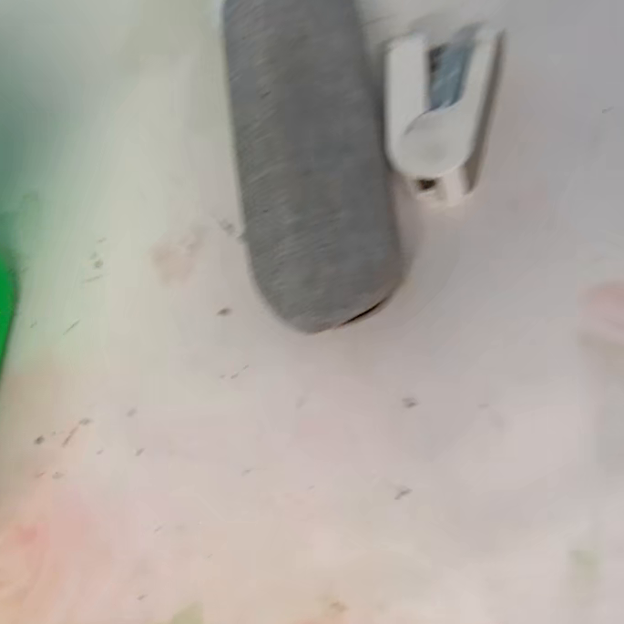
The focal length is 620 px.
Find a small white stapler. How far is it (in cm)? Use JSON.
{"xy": [440, 79], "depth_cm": 23.6}
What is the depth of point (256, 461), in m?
0.253
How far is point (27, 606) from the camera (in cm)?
27.5
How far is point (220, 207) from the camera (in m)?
0.286
